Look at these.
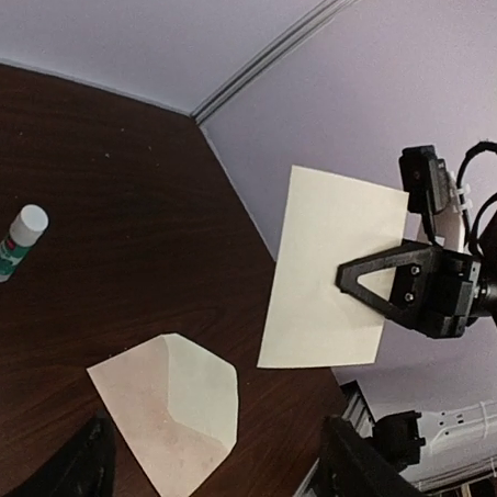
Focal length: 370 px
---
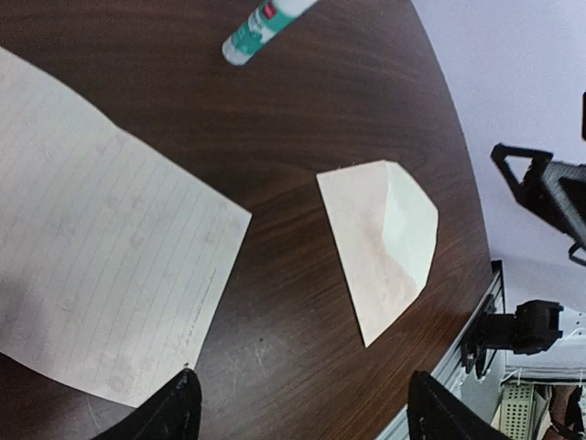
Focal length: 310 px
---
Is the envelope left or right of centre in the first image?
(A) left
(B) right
(A) left
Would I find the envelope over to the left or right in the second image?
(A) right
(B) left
(A) right
